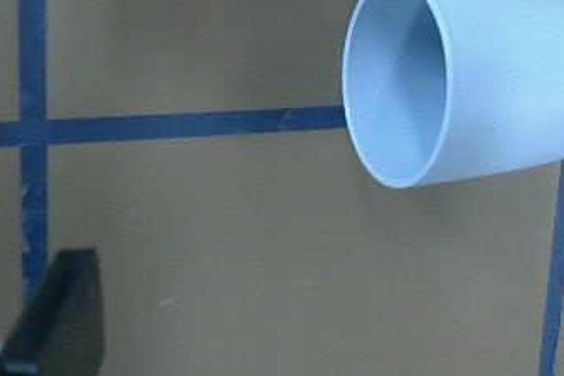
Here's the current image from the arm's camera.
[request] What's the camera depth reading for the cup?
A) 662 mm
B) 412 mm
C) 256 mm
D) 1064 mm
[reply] C) 256 mm
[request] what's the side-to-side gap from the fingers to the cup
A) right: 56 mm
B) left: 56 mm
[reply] A) right: 56 mm
